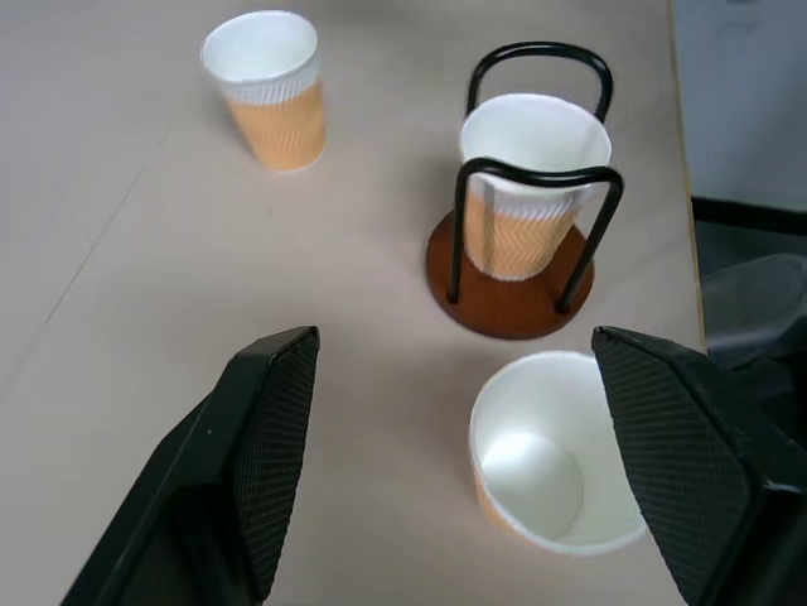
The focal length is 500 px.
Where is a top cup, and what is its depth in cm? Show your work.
Location: (259, 56)
Edges: (224, 95), (319, 86)
Span in pixels = √((319 - 224)² + (95 - 86)²) = 95 px
True span ≈ 6.0 cm
Depth = focal length × true span / span in pixels = 500 × 6.0 / 95 = 31.6 cm
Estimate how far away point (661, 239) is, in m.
0.325
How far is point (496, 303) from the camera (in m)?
0.302
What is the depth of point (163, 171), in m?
0.380
